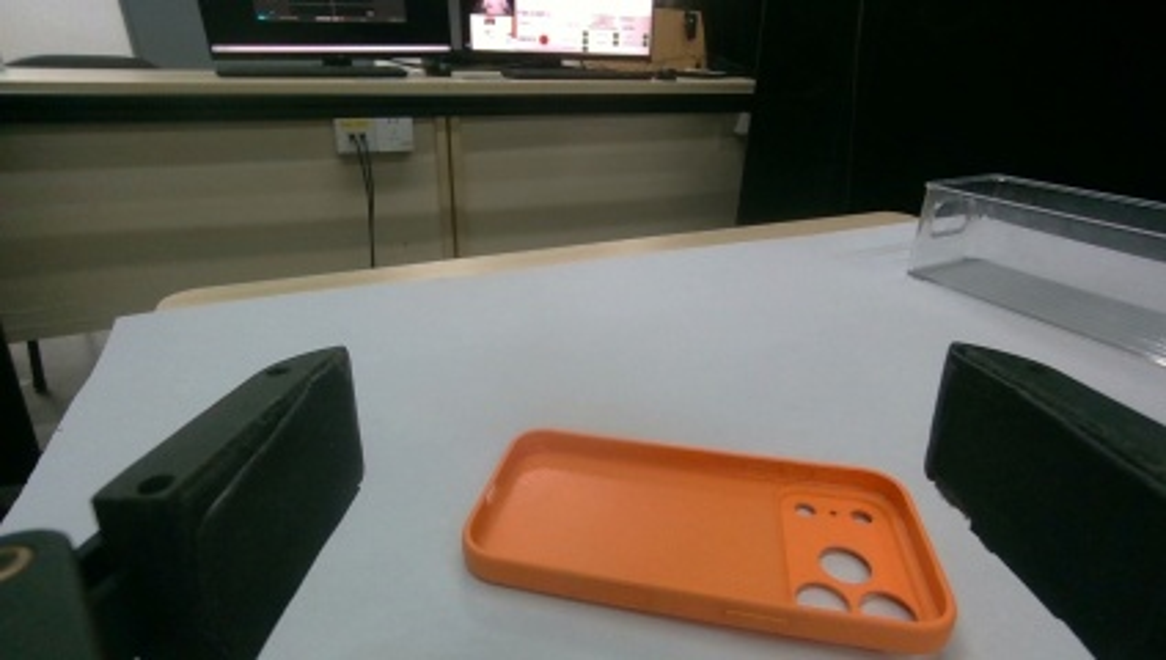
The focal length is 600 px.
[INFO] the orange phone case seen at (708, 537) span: 159 millimeters
